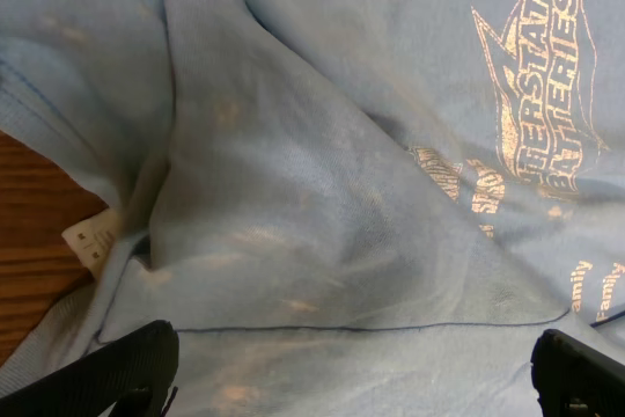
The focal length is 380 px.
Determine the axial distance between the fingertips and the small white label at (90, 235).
2.1 inches or so.
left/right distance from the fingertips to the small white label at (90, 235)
Best guess: 4.0 inches left.
